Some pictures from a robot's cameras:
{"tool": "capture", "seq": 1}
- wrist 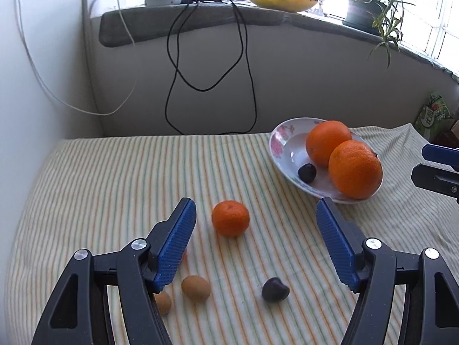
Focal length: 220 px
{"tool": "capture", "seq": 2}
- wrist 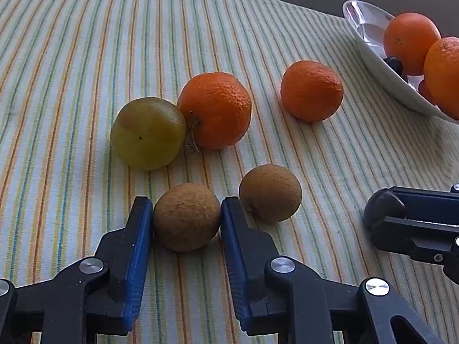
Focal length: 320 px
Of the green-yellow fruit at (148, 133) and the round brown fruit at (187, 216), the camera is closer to the round brown fruit.
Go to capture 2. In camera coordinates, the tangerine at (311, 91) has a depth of 17 centimeters.
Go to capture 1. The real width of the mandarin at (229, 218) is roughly 4 centimeters.
